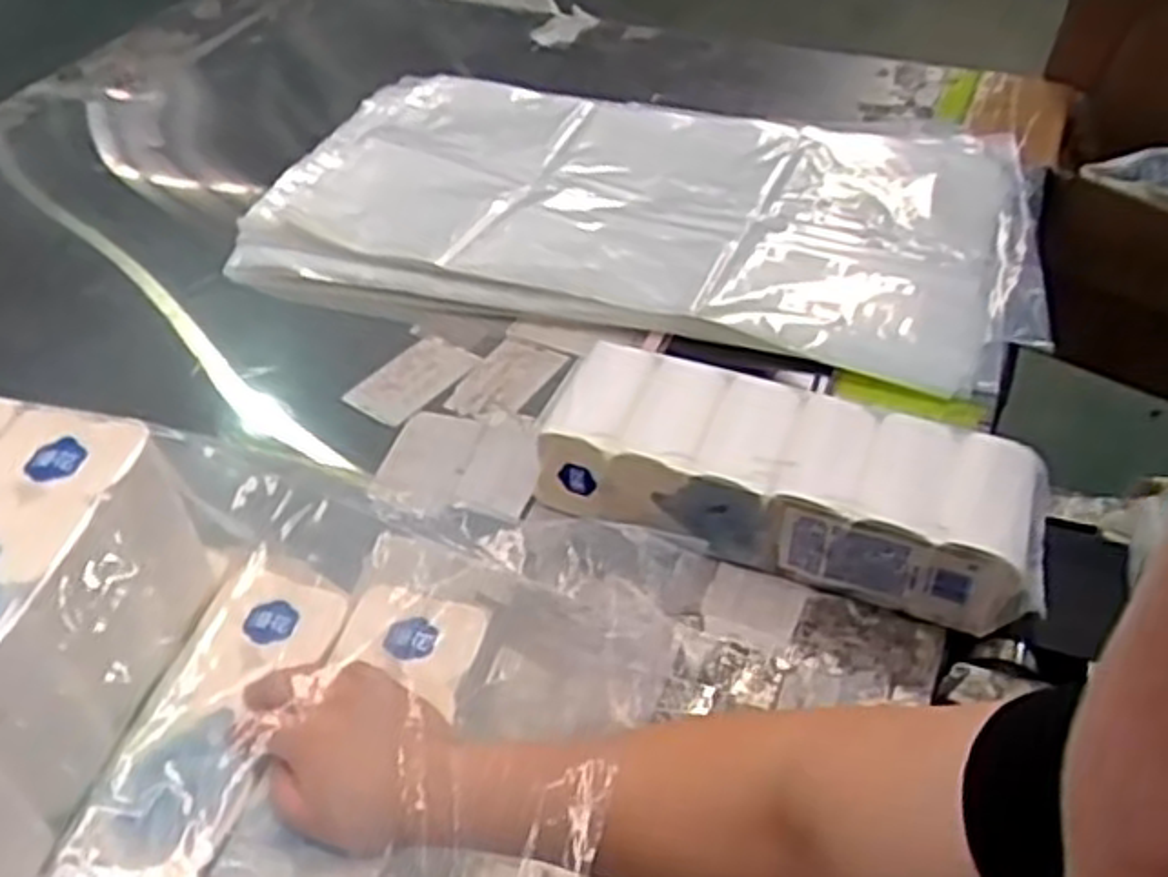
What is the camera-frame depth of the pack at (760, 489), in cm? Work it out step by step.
Edges: (545, 411), (1042, 551)
True span across the line of sight ~ 42.5 cm
Span in the image = sqrt((1042 - 545)**2 + (551 - 411)**2) = 516 px
Focal length ~ 1090 px
Distance = focal length * true span / span in the image = 1090 * 42.5 / 516 = 89.8 cm
